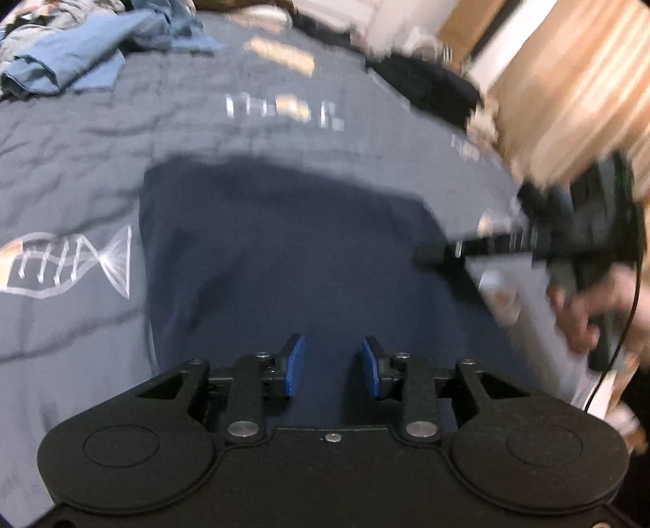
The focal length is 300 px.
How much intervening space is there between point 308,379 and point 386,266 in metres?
0.112

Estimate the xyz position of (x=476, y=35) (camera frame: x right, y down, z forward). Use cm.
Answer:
(88.0, -144.8, 131.5)

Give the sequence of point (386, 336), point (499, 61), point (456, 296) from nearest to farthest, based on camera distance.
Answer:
point (386, 336) → point (456, 296) → point (499, 61)

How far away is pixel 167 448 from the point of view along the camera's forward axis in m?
0.048

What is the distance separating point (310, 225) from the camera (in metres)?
0.220

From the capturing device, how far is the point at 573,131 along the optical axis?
40.49 inches

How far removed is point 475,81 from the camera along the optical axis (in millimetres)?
1484

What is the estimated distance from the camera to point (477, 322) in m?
0.220

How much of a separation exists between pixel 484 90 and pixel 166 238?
1943 mm

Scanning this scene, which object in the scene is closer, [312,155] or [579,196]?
[579,196]

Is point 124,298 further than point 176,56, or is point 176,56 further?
point 176,56

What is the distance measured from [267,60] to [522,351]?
70.7cm

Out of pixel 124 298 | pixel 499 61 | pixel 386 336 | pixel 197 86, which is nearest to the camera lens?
pixel 124 298

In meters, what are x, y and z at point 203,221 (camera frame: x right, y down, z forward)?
(-0.083, -0.030, 0.178)

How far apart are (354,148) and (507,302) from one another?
0.936 feet

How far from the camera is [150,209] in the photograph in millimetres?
168

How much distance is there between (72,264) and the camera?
0.449ft

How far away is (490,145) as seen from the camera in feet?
4.763

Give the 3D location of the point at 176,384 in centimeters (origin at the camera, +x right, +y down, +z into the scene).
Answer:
(-5.0, 3.7, 8.2)

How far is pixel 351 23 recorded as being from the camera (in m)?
1.322

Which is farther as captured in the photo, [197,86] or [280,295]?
[197,86]

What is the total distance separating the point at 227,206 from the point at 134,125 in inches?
6.78

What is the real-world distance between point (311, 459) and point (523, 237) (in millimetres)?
192
